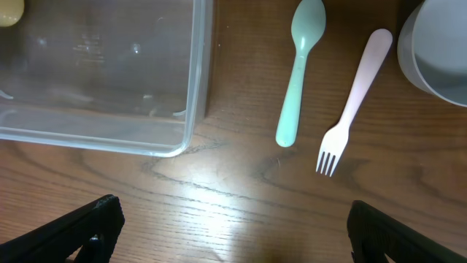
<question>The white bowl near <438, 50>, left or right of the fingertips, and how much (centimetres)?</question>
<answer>20.5 cm right</answer>
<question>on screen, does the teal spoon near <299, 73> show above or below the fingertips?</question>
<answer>Above</answer>
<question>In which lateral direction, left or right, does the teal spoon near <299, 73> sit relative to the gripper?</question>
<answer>Right</answer>
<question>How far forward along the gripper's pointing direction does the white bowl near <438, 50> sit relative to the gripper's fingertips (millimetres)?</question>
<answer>About 176 mm</answer>
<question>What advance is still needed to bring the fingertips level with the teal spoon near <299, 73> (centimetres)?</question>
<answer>About 18.3 cm</answer>
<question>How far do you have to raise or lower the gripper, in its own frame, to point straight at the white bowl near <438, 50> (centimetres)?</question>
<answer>4.6 cm up</answer>
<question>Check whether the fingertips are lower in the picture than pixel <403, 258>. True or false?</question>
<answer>False</answer>
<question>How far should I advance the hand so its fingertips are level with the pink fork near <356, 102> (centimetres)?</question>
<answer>About 16.6 cm</answer>
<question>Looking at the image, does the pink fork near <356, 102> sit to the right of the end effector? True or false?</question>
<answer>True</answer>
